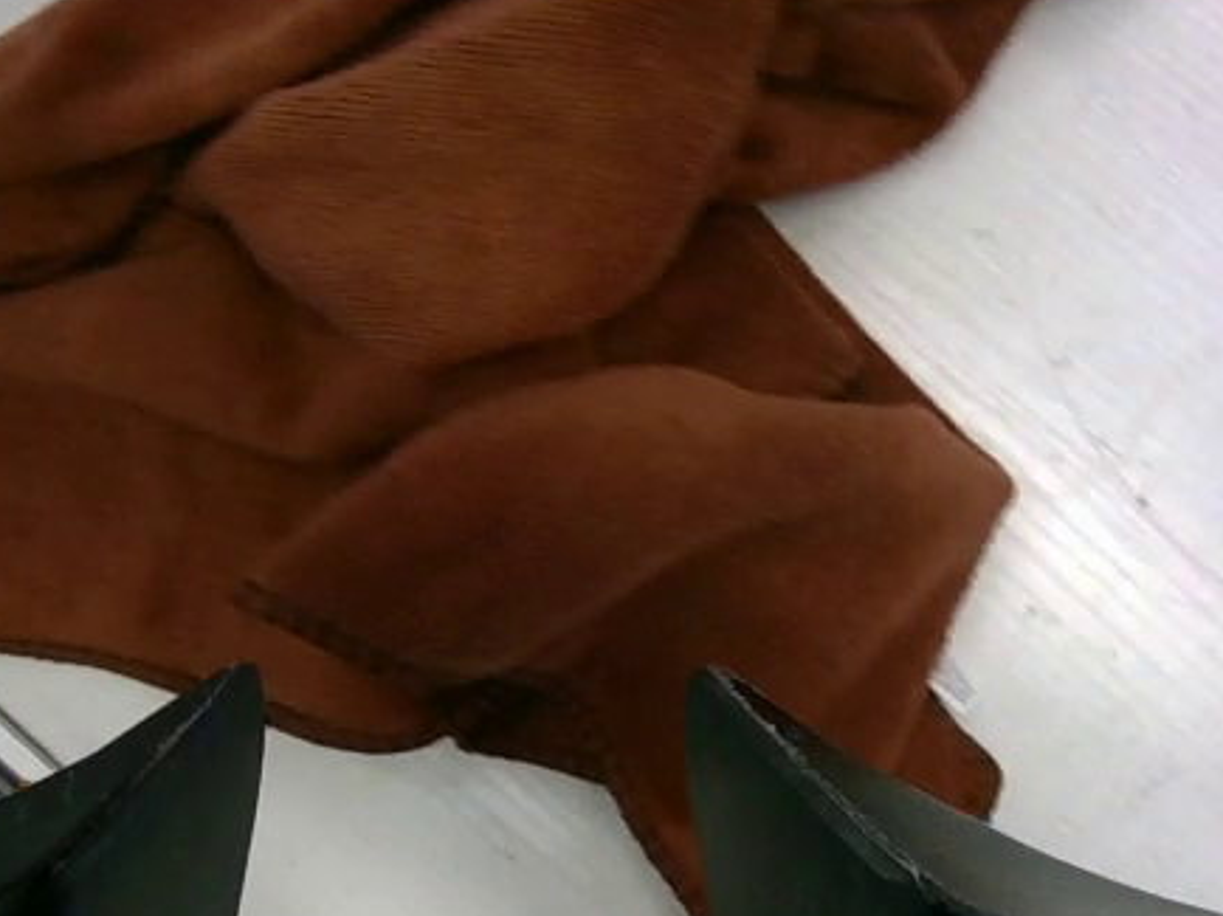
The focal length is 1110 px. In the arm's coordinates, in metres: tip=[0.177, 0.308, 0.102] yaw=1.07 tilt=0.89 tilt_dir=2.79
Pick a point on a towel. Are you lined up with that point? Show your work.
Towel: pixel (94, 474)
Going straight down, the gripper lands at: (508, 670)
Gap right in the picture ≈ -0.100 m
Gap up in the picture ≈ 0.037 m
Picture right, in the arm's axes = (cos(yaw), sin(yaw)) = (cos(1.07), sin(1.07)) = (0.480, 0.877)
Picture up, in the arm's axes = (-sin(yaw), cos(yaw)) = (-0.877, 0.480)
Move = gap right × picture right + gap up × picture up = -0.100 × (0.480, 0.877) + 0.037 × (-0.877, 0.480) = (-0.080, -0.070) m
New position = tip + move = (0.177, 0.308) + (-0.080, -0.070) = (0.097, 0.238) m
Distance to move = √((-0.080)² + (-0.070)²) = 0.106 m
Lined up (within 0.02 m)? 0.106 ≥ 0.02, so no
